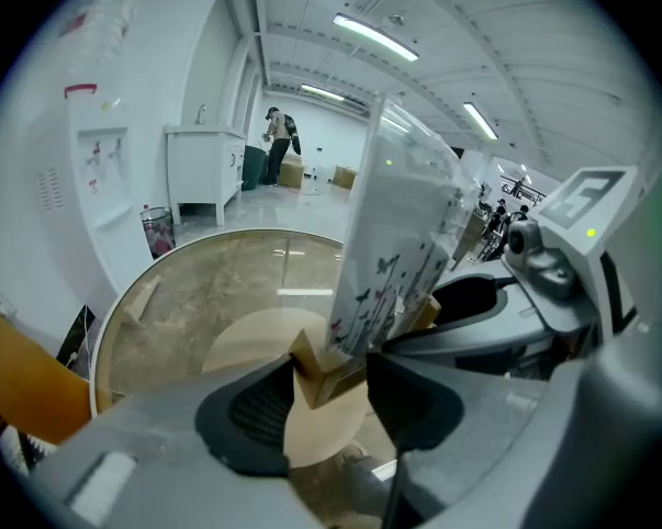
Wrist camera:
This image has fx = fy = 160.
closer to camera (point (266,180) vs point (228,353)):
point (228,353)
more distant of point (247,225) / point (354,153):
point (354,153)
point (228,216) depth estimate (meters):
1.38
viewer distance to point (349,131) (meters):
4.20
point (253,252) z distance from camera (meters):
0.41
